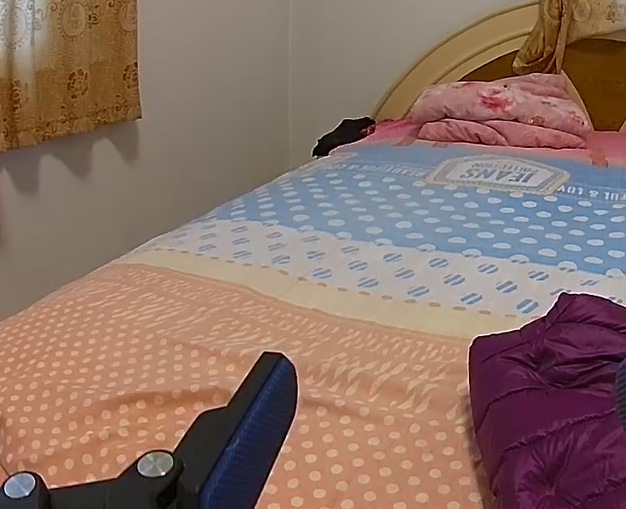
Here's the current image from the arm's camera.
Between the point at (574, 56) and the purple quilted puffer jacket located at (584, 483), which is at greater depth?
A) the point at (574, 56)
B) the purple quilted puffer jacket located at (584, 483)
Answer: A
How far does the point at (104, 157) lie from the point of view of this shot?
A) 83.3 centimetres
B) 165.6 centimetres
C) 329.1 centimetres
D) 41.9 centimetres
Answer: B
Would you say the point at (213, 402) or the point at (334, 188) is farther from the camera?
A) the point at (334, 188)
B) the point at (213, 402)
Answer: A
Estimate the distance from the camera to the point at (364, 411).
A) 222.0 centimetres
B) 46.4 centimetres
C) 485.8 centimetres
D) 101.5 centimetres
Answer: B
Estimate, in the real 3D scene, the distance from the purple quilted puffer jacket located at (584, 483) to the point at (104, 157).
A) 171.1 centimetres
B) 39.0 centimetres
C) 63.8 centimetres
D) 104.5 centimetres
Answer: A
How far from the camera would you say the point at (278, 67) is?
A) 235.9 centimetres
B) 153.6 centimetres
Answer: A
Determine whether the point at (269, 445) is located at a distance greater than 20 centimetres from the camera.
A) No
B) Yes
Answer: A
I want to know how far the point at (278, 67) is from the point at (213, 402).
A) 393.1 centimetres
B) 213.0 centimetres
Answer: B
